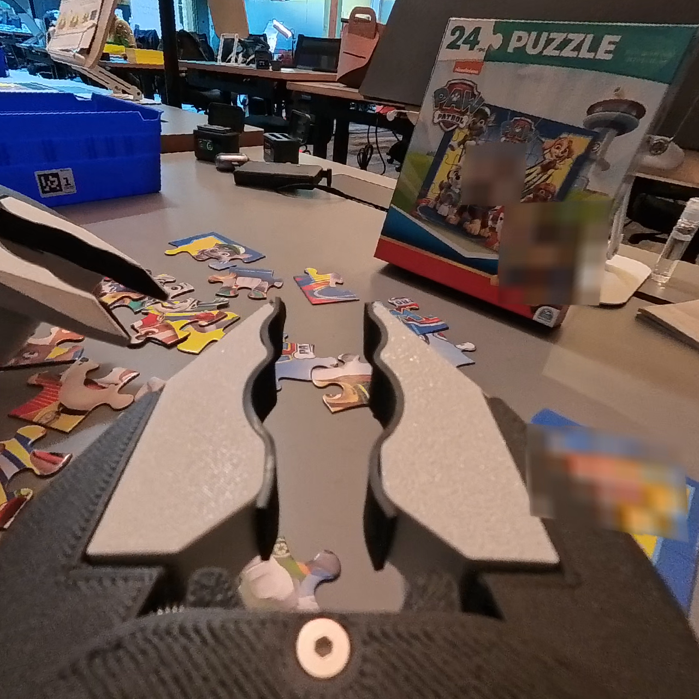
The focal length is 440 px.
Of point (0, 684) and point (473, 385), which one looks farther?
point (473, 385)

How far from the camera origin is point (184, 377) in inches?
3.80

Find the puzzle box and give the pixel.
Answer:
[539,160]

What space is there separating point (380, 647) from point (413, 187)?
0.414 meters

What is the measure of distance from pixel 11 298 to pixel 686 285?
0.606m

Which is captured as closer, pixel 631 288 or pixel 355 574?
pixel 355 574

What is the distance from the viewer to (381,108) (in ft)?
6.919

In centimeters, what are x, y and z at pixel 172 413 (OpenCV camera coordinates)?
(-3.6, 1.3, 8.7)

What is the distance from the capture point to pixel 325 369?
0.986 feet

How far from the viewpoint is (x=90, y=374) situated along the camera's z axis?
0.881ft

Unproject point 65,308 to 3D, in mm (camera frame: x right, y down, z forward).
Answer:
(-132, -19, 196)

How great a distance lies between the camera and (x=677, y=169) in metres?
0.352

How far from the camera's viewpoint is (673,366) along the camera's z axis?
0.354 m

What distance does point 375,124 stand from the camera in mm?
2120

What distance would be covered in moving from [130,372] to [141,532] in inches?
9.27

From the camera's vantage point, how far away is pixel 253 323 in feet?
0.384

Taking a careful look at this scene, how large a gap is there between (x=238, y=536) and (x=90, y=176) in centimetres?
60.1
